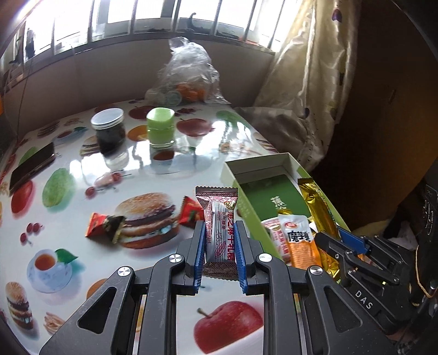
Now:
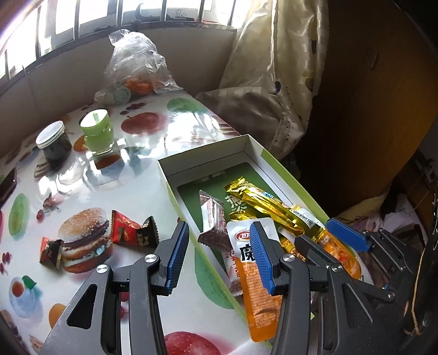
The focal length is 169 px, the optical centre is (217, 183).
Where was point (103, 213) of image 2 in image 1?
[169, 198]
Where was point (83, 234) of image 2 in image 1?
[146, 214]
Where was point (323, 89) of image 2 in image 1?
[344, 117]
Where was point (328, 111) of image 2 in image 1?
[346, 138]
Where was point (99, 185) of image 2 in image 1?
[163, 174]
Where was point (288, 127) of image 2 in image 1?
[311, 150]
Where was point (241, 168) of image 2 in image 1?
[281, 178]
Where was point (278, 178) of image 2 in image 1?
hidden
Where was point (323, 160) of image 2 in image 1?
[336, 183]
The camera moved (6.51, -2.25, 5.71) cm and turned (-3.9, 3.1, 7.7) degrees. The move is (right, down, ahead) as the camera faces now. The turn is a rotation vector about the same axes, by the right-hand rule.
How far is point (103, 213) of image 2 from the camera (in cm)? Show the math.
In image 1: (169, 198)
Lens distortion: too large to triangulate
Depth by eye: about 17.7 cm
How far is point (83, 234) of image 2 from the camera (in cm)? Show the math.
In image 1: (146, 214)
Lens distortion: too large to triangulate
Depth by eye: about 15.3 cm
